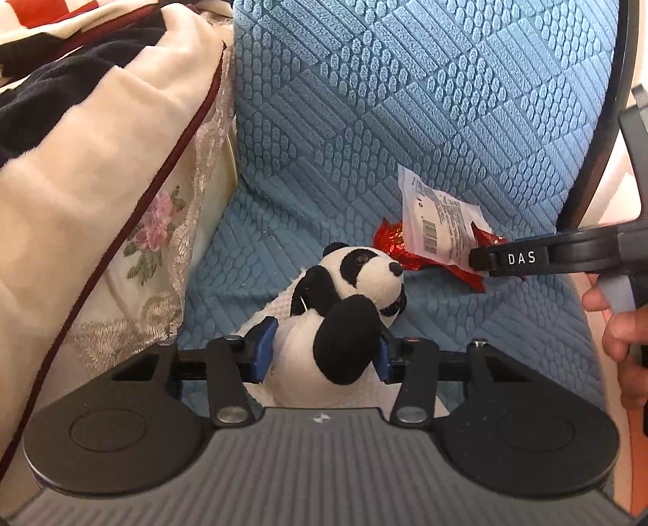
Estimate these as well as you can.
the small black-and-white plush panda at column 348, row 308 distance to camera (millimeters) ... 128
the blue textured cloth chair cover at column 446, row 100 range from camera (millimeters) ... 221
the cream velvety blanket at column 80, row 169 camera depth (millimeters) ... 106
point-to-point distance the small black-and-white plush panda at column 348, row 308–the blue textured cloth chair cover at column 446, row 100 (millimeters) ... 207
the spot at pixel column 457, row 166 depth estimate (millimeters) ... 260
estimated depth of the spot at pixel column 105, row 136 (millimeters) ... 118
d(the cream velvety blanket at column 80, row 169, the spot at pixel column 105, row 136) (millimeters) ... 25
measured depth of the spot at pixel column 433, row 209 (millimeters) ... 241
